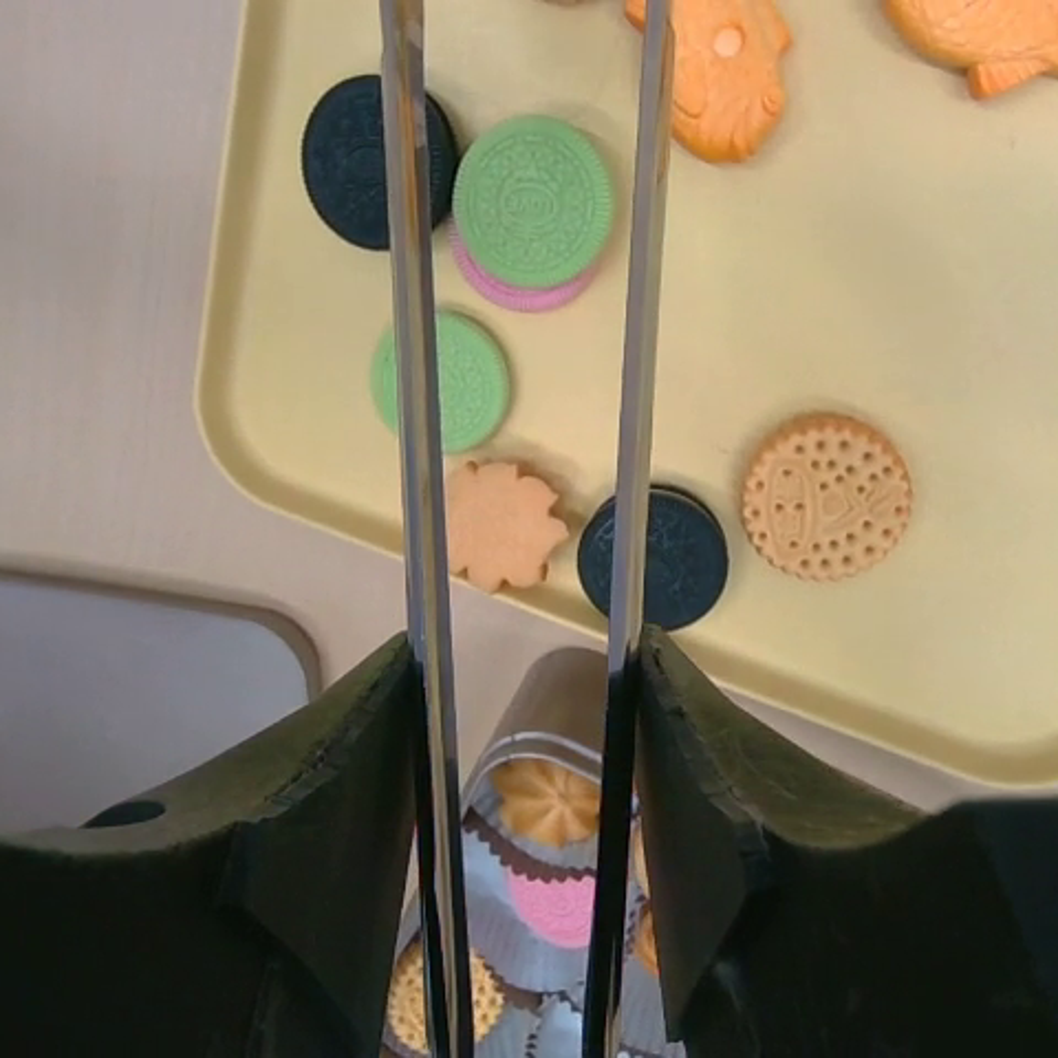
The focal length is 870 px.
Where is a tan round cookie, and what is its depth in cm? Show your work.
Position in the image: (827, 494)
Endpoints: (752, 461), (900, 535)
Size in pixels = √((900 − 752)² + (535 − 461)²) = 165 px
Real size ≈ 4.7 cm
Distance from the camera = focal length × real size / size in pixels = 870 × 4.7 / 165 = 24.8 cm
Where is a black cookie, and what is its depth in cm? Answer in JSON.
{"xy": [342, 144], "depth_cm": 24.3}
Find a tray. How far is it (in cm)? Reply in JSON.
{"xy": [1012, 281], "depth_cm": 23.0}
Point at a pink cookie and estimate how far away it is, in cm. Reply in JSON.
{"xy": [519, 298], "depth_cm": 25.3}
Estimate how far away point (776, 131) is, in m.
0.228
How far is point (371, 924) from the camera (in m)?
0.097
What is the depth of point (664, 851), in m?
0.096
